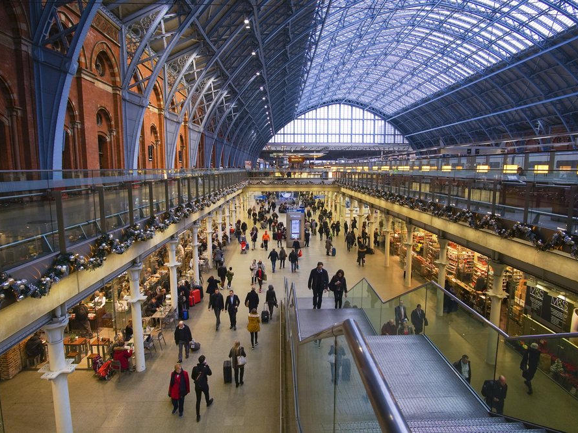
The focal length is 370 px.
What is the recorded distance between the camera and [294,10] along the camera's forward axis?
23092 mm

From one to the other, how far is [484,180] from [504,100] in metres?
43.7

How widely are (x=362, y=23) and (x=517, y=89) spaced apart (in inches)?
742

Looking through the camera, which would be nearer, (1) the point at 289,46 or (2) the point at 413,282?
(2) the point at 413,282

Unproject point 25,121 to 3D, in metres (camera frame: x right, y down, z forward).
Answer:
(-7.61, -2.76, 10.73)

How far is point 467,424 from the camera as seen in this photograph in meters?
3.31

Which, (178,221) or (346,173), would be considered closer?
(178,221)

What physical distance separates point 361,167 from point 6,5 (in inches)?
805

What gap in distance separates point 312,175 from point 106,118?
102ft

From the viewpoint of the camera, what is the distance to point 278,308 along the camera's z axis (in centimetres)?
1359

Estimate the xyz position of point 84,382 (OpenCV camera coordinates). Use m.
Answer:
(-4.82, 3.92, 8.75)

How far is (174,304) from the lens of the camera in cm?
1223

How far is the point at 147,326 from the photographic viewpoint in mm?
10768

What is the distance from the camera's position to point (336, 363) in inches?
115

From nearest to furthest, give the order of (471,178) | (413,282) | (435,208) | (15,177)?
(15,177), (471,178), (435,208), (413,282)

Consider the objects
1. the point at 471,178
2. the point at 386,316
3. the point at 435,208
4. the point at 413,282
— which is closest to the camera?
the point at 386,316

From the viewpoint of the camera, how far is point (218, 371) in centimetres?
914

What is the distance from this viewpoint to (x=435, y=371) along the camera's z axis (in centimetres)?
457

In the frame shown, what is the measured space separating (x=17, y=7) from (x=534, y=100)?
45.1 meters

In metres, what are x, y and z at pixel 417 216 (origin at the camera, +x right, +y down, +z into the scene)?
(4.39, 0.00, 12.59)

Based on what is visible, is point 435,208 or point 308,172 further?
point 308,172

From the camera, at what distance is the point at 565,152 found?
6.97 meters

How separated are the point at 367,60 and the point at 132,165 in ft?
148
